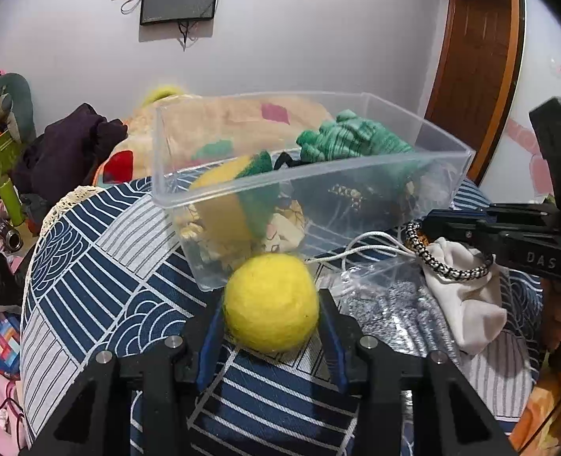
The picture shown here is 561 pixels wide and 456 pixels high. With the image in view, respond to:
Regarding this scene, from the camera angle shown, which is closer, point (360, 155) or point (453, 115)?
point (360, 155)

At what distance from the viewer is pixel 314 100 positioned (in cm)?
25.0

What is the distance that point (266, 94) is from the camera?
222 millimetres

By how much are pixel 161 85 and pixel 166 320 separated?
1442 mm

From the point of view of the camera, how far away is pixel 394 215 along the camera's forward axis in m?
0.176

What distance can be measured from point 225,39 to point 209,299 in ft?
4.881

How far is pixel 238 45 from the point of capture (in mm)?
1105

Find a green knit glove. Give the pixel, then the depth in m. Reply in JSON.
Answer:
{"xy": [347, 140], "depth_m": 0.185}

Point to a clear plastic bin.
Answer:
(351, 169)

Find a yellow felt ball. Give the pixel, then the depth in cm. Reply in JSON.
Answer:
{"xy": [271, 304], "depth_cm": 9.9}

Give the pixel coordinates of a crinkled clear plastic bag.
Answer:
(383, 308)

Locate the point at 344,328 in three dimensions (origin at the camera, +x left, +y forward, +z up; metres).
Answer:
(-0.025, 0.086, -0.039)

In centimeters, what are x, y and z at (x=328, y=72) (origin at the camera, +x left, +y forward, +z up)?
(-34.1, 141.2, 107.6)

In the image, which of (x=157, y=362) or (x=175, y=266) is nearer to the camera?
(x=157, y=362)

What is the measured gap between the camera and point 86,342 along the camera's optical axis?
4.00 inches

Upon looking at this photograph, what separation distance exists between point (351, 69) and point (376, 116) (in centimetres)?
159.3

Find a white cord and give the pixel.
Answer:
(371, 244)

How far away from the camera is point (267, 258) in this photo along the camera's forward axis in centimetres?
11.6

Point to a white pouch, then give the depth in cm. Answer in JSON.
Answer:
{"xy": [465, 292], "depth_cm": 11.0}

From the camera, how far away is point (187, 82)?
115.0 cm

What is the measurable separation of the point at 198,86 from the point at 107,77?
56.2 cm

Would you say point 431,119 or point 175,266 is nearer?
point 175,266

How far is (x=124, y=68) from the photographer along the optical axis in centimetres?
91.9
